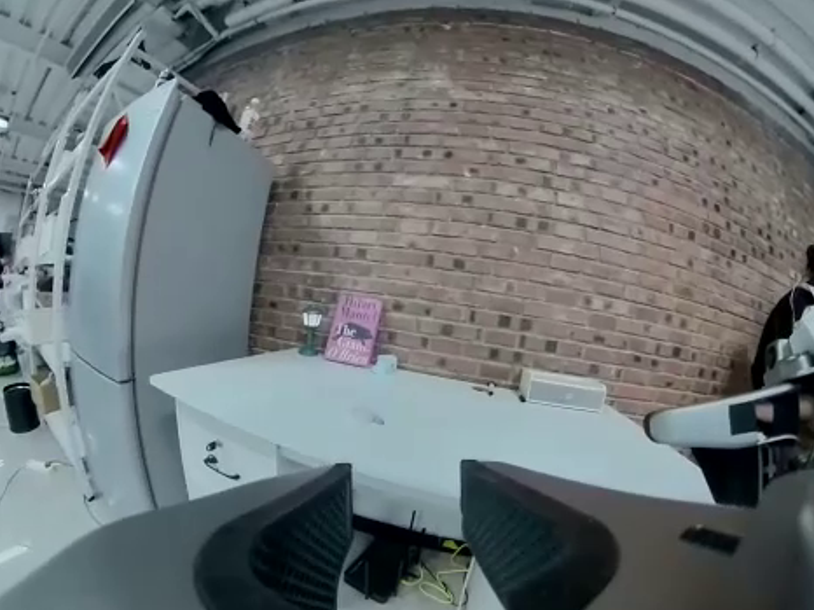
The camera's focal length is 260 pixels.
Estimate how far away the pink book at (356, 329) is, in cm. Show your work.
Physical span ≈ 16.5 cm
Opposite edges: (331, 326), (376, 333)
Apparent span = sqrt((376 - 331)^2 + (333 - 326)^2) = 46 px
Depth = focal length * physical span / apparent span = 260 * 16.5 / 46 = 93.3 cm
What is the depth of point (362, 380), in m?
0.749
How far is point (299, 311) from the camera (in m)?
1.006
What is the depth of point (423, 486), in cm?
32.0
